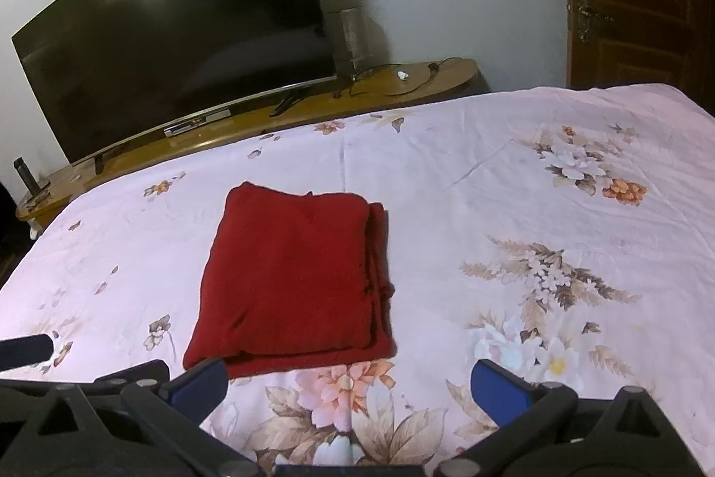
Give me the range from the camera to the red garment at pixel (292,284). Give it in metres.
0.392 m

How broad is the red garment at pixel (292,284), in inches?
8.8 in

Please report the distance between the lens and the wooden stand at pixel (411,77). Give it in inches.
45.2 in

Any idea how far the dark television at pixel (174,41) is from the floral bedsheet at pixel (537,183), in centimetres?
116.3 cm

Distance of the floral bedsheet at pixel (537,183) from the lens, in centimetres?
51.5 cm

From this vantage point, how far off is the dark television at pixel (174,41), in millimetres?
966 mm

